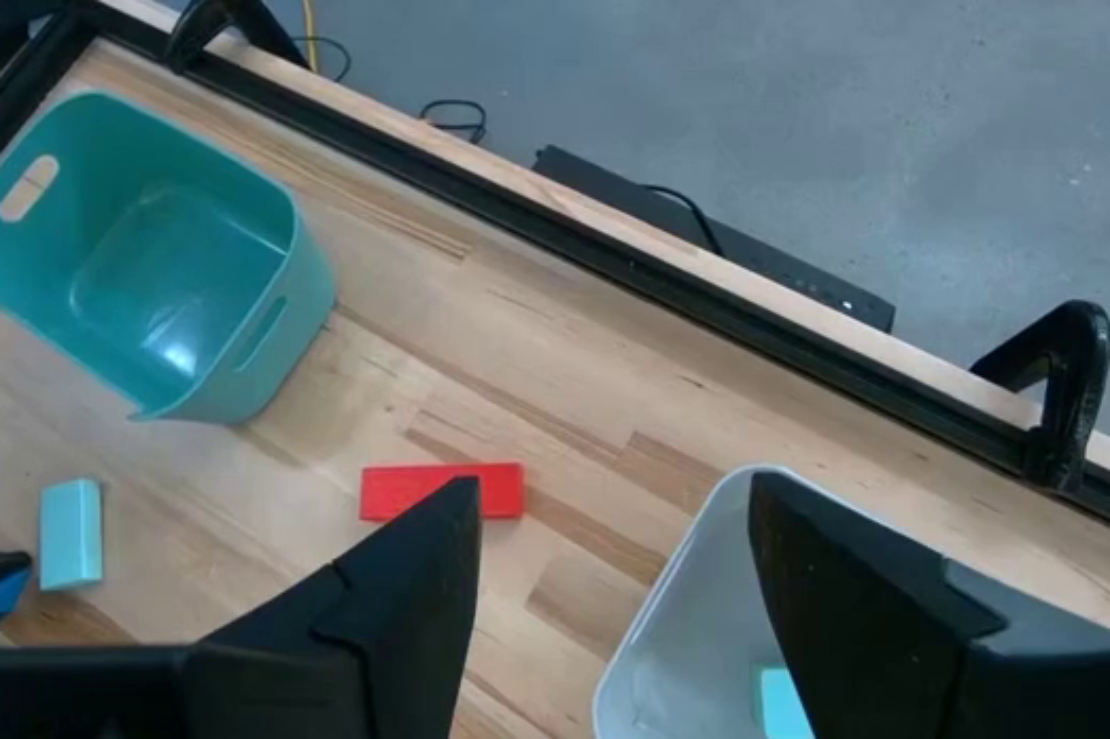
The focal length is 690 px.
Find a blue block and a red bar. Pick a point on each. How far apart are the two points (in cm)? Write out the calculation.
Blue block: at (71, 500), depth ≈ 41.1 cm
Red bar: at (397, 487), depth ≈ 38.4 cm
Difference across the image ≈ 20.5 cm
Depth difference = 41.1 - 38.4 = 2.7 cm
Straight-line distance = √(difference across the image² + depth difference²) = √(20.5² + 2.7²) = 20.7 cm
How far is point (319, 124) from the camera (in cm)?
47.4
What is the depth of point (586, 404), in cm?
39.7
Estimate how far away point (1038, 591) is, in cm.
33.8
